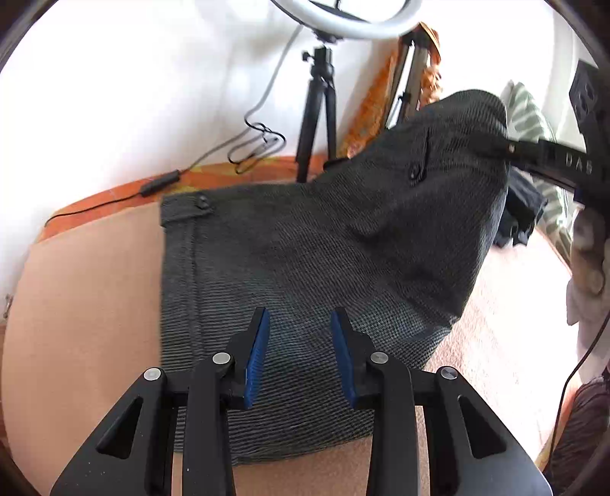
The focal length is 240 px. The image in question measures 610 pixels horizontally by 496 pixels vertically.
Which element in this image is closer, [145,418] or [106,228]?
[145,418]

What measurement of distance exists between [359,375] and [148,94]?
1.320ft

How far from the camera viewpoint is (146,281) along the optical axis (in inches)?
7.56

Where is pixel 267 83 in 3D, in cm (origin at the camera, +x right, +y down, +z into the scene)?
(-5.1, -26.5, 29.6)

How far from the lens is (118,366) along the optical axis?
0.131m

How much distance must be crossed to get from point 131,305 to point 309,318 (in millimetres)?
162

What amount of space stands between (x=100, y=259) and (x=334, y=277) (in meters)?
0.260

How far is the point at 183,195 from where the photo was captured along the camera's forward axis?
0.217m

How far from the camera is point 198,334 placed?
0.482 ft

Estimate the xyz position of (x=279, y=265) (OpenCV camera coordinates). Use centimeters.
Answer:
(-1.7, 1.1, 19.6)

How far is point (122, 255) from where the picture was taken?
0.683 ft

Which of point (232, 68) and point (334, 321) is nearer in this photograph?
point (334, 321)

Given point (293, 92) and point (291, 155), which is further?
point (291, 155)

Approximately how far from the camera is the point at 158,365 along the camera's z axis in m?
0.142

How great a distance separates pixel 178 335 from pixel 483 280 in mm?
347

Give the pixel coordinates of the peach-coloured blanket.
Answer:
[84, 305]

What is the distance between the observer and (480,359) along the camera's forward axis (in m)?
0.165

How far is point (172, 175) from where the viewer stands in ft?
0.973
